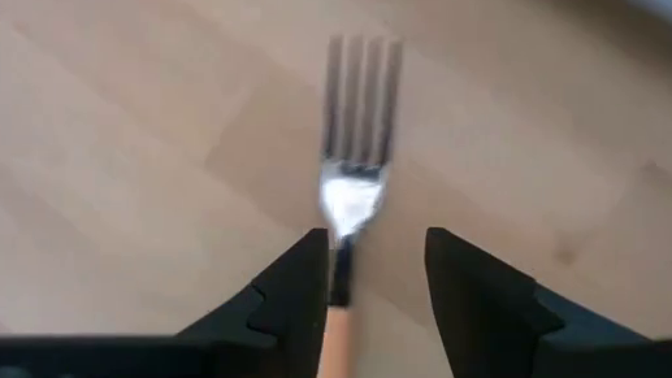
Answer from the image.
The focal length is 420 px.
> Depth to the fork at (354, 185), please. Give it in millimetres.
The camera is 152 millimetres from the fork at (354, 185).
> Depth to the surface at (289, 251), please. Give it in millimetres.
The camera is 84 millimetres from the surface at (289, 251).
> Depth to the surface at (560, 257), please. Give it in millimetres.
The camera is 149 millimetres from the surface at (560, 257).
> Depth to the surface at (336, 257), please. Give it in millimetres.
The camera is 154 millimetres from the surface at (336, 257).
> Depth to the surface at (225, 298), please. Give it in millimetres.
The camera is 161 millimetres from the surface at (225, 298).
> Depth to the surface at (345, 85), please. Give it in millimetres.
The camera is 154 millimetres from the surface at (345, 85).
